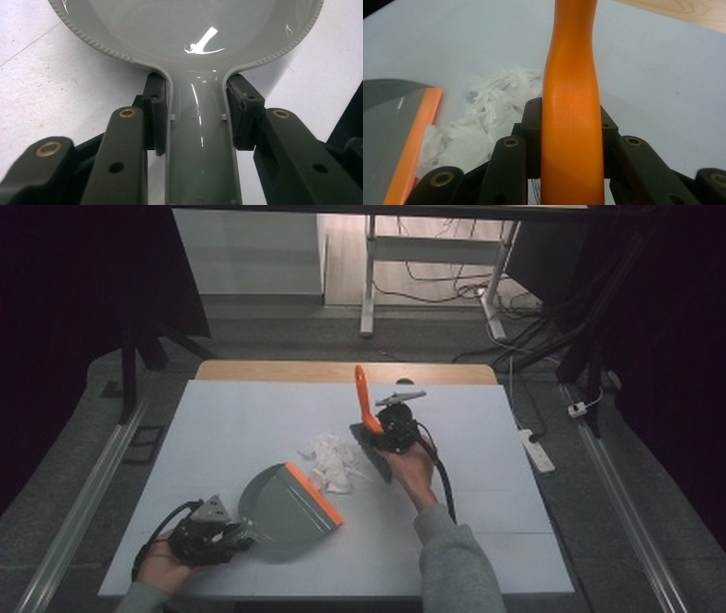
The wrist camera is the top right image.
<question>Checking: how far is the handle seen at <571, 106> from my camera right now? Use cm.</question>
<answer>Depth: 7.6 centimetres.</answer>
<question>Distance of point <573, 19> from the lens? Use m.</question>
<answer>Approximately 0.084 metres.</answer>
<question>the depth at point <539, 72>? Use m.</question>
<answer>About 0.210 metres from the camera.</answer>
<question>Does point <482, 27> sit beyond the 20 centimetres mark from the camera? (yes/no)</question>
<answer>Yes.</answer>
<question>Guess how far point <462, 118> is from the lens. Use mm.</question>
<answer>164 millimetres.</answer>
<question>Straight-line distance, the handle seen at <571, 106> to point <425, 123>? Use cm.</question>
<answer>Close to 17.4 centimetres.</answer>
